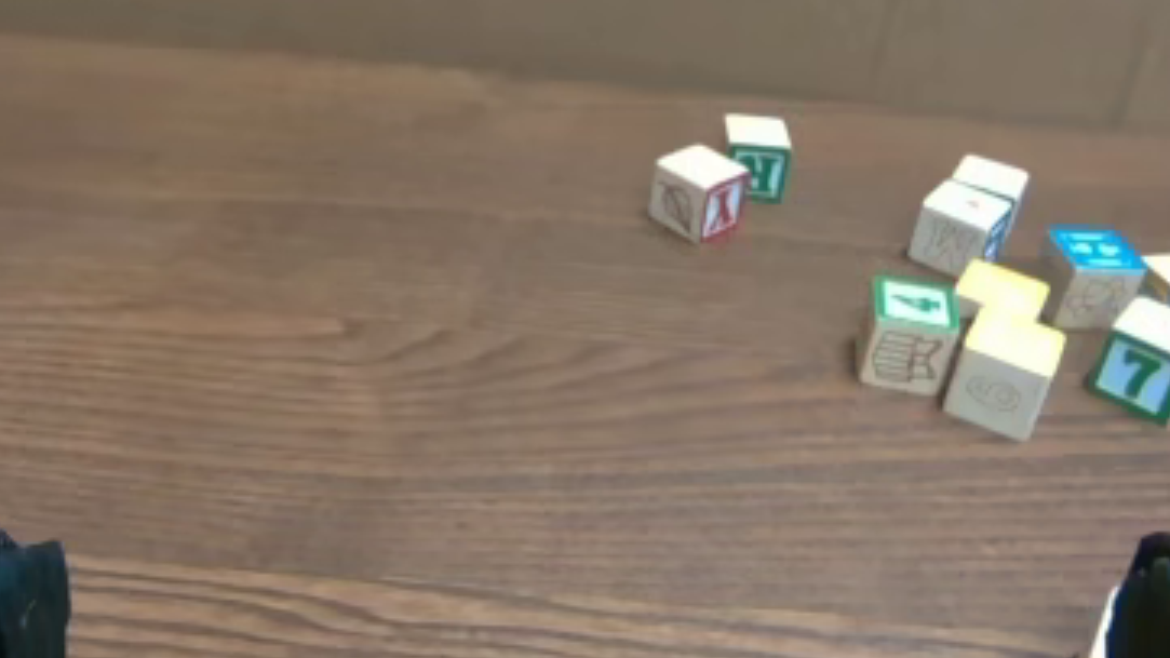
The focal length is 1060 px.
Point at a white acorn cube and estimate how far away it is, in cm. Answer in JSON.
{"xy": [698, 179], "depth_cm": 46.0}
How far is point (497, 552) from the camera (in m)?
0.31
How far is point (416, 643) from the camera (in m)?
0.28
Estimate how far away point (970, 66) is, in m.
0.61
